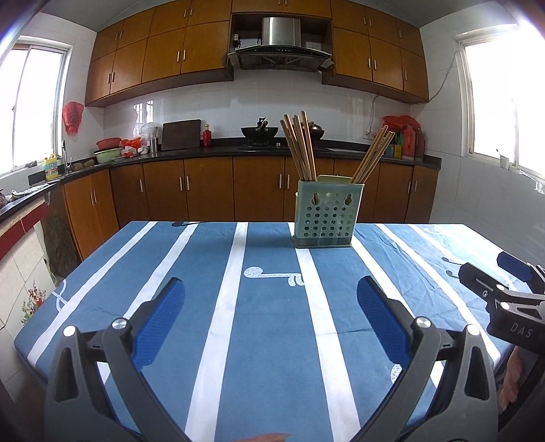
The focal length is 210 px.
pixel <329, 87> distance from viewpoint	6 feet
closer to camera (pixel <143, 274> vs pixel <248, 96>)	pixel <143, 274>
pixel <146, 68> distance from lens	4 feet
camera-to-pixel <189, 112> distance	6 feet
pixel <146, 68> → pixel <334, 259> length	7 feet
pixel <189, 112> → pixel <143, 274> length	7 feet
